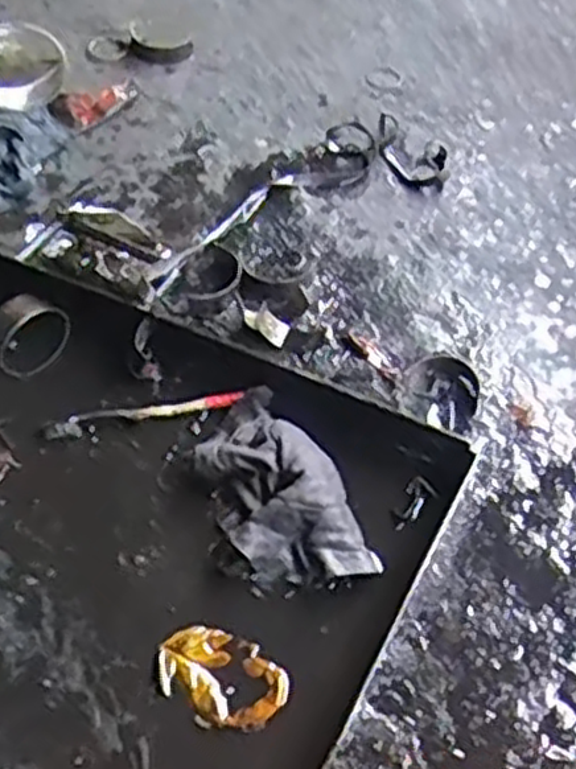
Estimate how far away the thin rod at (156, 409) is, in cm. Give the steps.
Endpoints: (67, 422), (244, 396)
True size ≈ 14.3 cm
Size in pixels = √((244 − 67)² + (422 − 396)²) = 179 px
Focal length ≈ 900 px
Depth = focal length × true size / size in pixels = 900 × 14.3 / 179 = 71.9 cm
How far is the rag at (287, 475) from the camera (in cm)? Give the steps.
Endpoints: (244, 391), (336, 586)
True size ≈ 16.3 cm
Size in pixels = √((336 − 244)² + (586 − 391)²) = 216 px
Depth = focal length × true size / size in pixels = 900 × 16.3 / 216 = 67.9 cm
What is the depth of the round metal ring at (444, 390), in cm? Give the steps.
Endpoints: (399, 379), (478, 404)
True size ≈ 7.0 cm
Size in pixels = √((478 − 399)² + (404 − 379)²) = 83 px
Depth = focal length × true size / size in pixels = 900 × 7.0 / 83 = 75.9 cm
